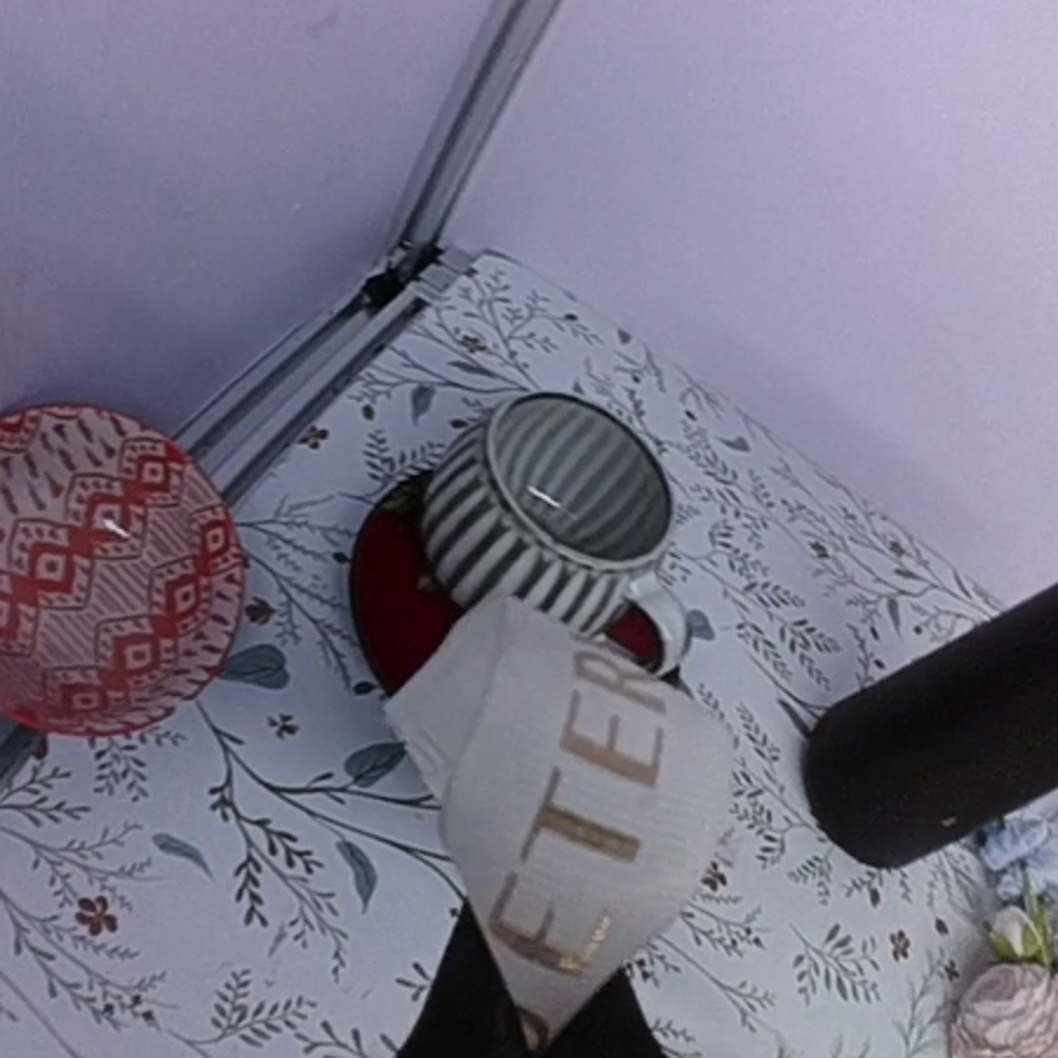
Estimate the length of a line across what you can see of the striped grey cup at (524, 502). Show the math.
Actual size ≈ 9.4 cm
Opposite edges: (437, 475), (663, 547)
Size in pixels = √((663 − 437)² + (547 − 475)²) = 237 px
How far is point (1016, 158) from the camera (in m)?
0.39
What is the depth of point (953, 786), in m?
0.30
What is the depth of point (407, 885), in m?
0.27
